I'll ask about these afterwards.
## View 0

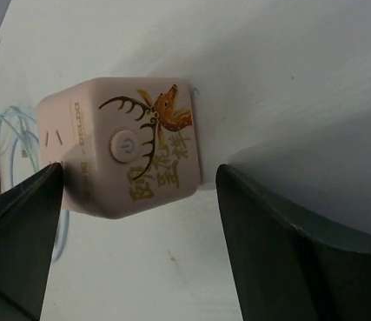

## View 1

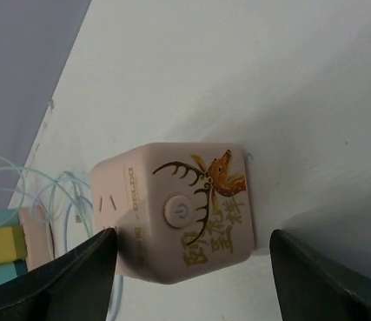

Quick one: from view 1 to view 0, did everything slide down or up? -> Up.
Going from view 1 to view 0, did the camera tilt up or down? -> Down.
